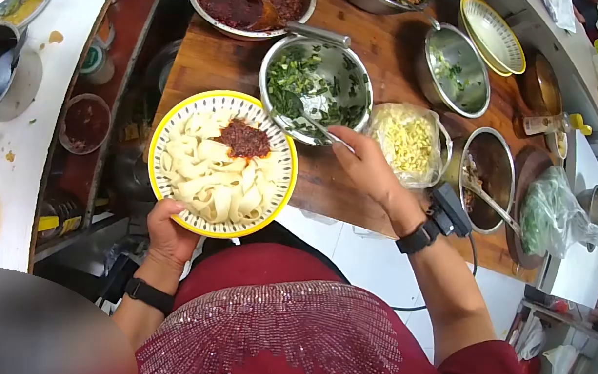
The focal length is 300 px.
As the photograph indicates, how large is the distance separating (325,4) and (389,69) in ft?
0.566

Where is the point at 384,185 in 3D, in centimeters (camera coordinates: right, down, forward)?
(10.4, -0.3, 35.2)

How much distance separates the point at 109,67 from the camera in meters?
0.586

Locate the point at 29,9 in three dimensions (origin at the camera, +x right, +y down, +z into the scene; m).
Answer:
(-0.357, -0.271, 0.236)

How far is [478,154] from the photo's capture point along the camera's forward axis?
59.8 centimetres

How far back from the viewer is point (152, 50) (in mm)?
948

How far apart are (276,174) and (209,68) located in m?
0.211

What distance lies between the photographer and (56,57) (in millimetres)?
274

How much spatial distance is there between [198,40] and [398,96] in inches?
15.21

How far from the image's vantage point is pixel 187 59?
17.30 inches

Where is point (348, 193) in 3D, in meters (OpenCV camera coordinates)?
(0.089, 0.011, 0.531)

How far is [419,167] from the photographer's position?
1.735 feet

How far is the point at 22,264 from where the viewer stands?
0.263 metres

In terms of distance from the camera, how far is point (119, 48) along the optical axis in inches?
24.47

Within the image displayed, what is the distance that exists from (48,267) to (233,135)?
0.651 meters

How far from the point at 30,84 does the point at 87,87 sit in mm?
438

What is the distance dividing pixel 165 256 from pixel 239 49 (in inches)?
14.07

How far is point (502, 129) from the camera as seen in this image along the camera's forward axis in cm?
63.7
